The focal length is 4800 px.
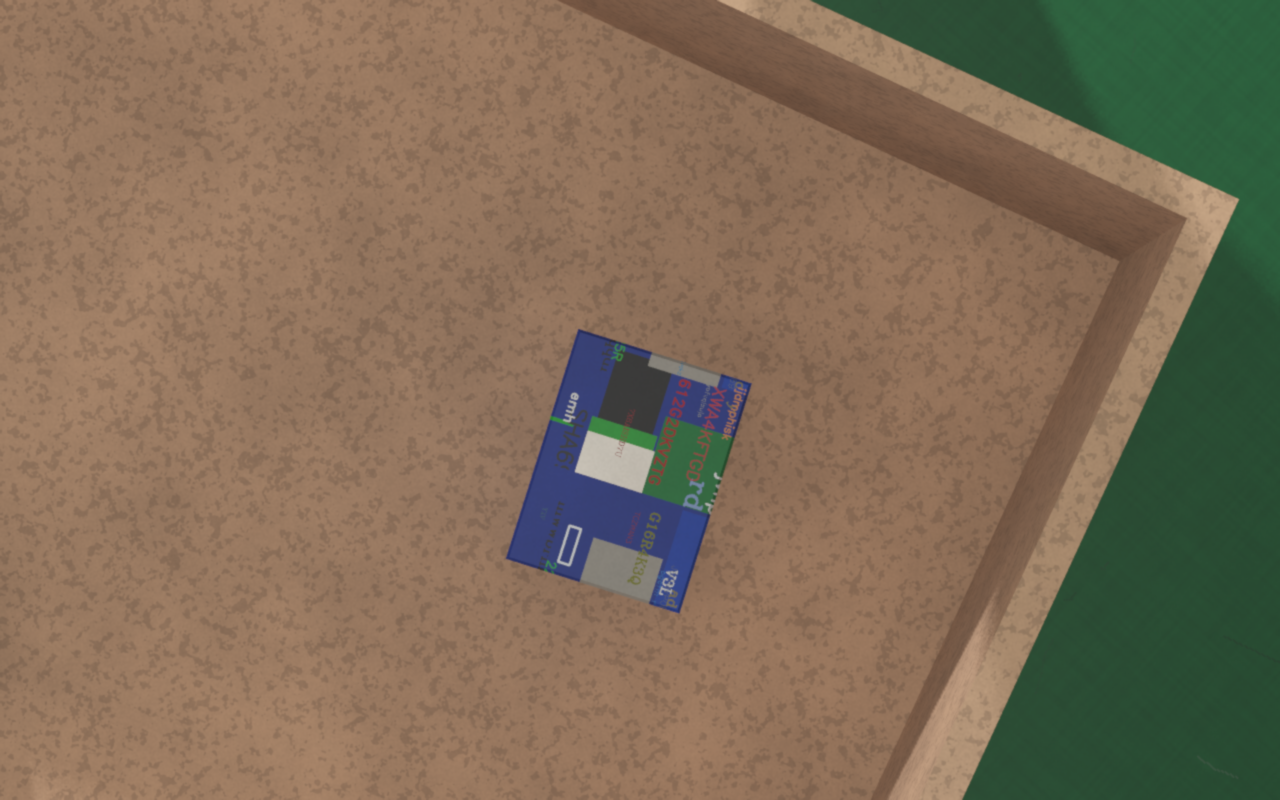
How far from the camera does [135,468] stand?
1.356m

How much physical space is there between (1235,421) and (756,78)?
0.170 metres

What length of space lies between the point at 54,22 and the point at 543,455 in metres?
0.194

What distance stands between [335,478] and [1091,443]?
0.259 m

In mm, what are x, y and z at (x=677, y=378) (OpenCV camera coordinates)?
(10, -6, 1303)

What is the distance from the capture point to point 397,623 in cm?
135.4

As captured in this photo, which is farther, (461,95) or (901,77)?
(461,95)

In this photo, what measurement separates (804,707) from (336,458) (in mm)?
150

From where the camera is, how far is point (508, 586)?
1.355 m

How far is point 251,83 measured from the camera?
1.360 m

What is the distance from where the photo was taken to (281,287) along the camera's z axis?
4.454ft

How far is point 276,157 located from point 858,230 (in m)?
0.166

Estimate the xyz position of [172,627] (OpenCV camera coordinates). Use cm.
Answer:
(-13.2, 6.4, 135.4)

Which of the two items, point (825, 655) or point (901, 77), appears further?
point (825, 655)

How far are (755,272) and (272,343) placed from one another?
13.8cm

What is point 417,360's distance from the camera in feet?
4.452

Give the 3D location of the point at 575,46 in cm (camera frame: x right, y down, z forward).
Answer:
(-1.8, -10.0, 136.0)

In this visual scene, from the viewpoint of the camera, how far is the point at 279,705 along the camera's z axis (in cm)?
135.3

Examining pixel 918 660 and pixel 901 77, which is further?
pixel 918 660

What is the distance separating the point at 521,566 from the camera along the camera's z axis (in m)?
1.355

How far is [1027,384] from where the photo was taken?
1.357 meters
